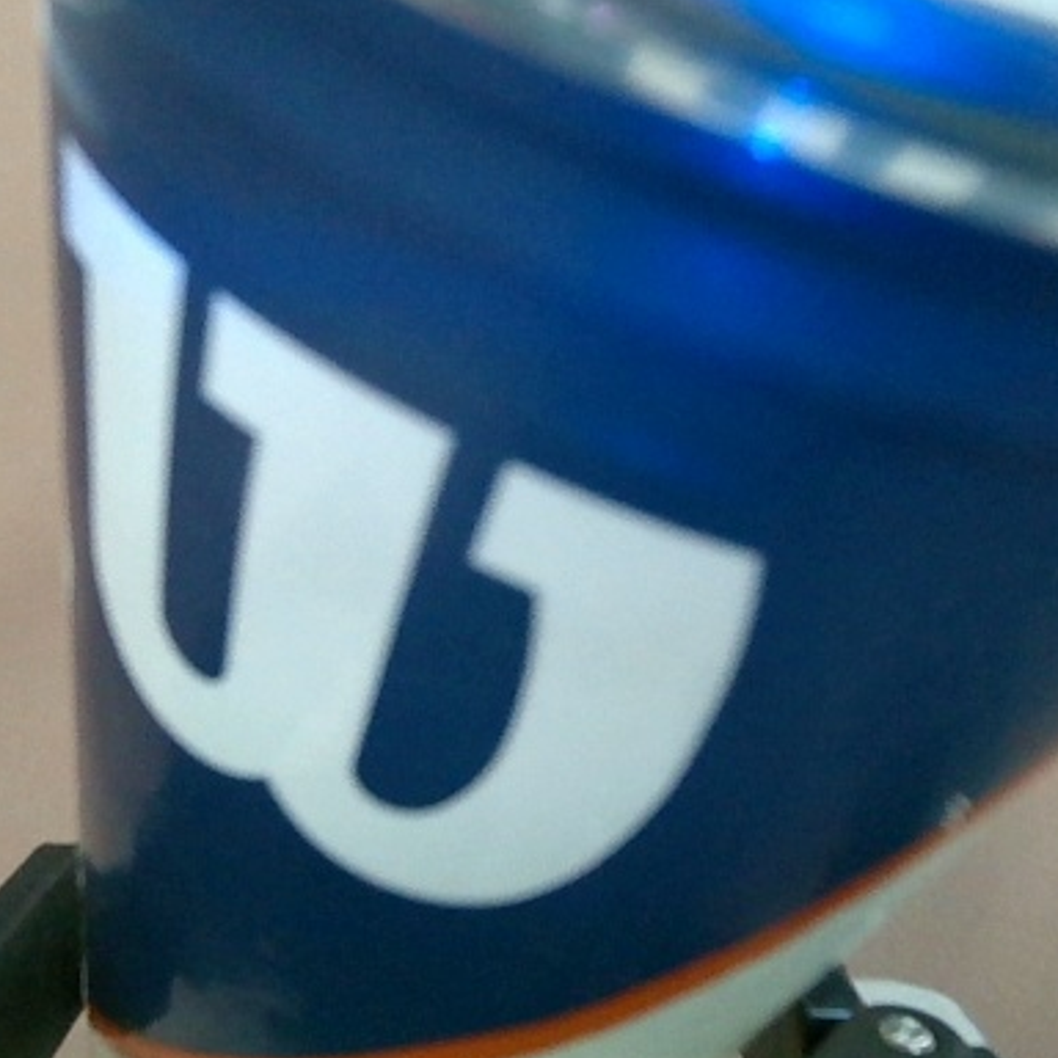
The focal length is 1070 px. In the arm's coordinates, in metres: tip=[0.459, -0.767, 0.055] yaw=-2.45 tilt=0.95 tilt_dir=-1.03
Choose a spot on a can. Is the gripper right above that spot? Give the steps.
Can: pixel (500, 533)
Where the gripper would land: (412, 916)
Error right in the picture ≈ -0.008 m, after correcting for the viewing angle (in raw pixels, the point is right of the landing spot)
Error up in the picture ≈ -0.017 m, after correcting for the viewing angle (in raw pixels, the point is above the landing spot)
Picture right, in the arm's axes = (cos(yaw), sin(yaw)) = (cos(-2.45), sin(-2.45)) = (-0.770, -0.638)
Picture up, in the arm's axes = (-sin(yaw), cos(yaw)) = (0.638, -0.770)
Move = error right × picture right + error up × picture up = -0.008 × (-0.770, -0.638) + (-0.017) × (0.638, -0.770) = (-0.005, 0.018) m
New position = tip + move = (0.459, -0.767) + (-0.005, 0.018) = (0.454, -0.749) m
Distance to move = √((-0.005)² + 0.018²) = 0.019 m
Lined up (within 0.02 m)? 0.019 < 0.02, so yes
